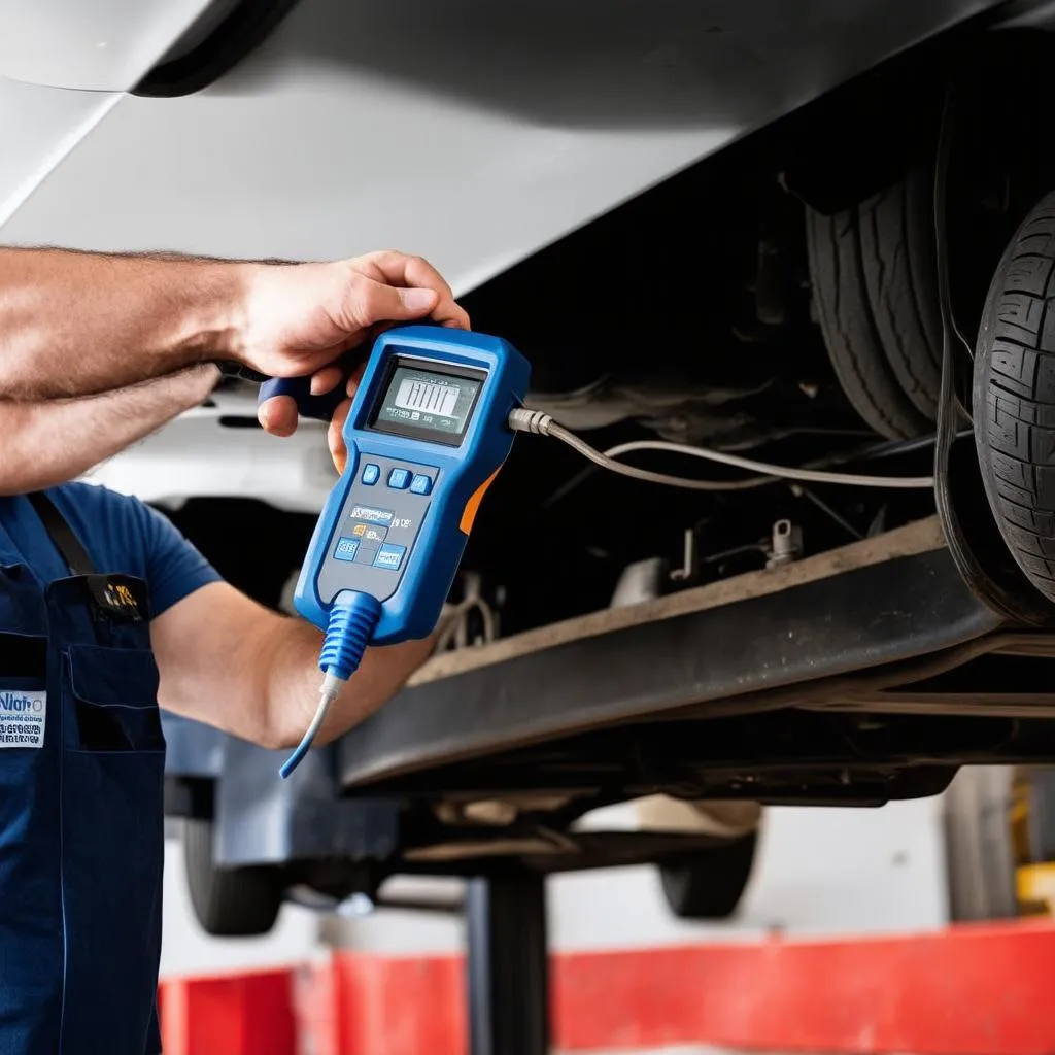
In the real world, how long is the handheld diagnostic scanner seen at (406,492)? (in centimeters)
26.2
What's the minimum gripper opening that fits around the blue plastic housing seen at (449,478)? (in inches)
3.0
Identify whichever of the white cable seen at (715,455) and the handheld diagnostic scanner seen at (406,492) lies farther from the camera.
white cable
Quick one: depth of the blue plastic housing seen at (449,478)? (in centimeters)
127.4
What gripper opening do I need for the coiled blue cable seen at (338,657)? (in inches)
0.8
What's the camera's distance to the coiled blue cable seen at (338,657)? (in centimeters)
123.3
